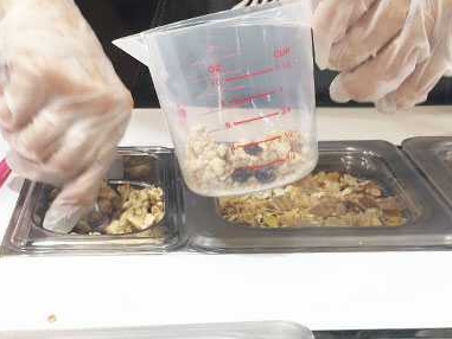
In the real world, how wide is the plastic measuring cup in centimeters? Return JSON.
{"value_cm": 10.6}
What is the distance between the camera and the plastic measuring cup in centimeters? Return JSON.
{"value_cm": 49.1}
